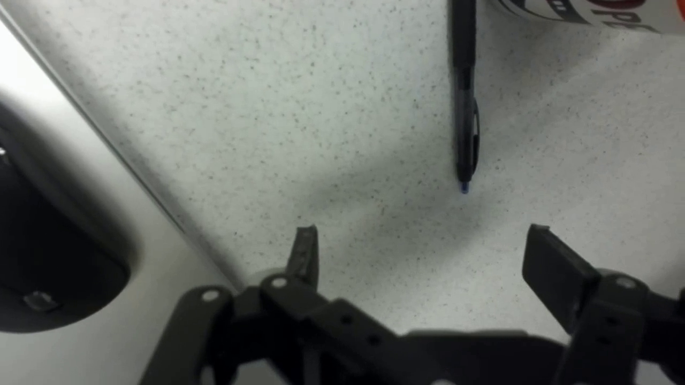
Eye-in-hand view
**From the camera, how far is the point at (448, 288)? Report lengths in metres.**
Approximately 0.300 m

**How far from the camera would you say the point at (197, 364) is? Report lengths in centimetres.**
Approximately 8.5 cm

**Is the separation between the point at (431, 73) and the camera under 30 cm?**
Yes

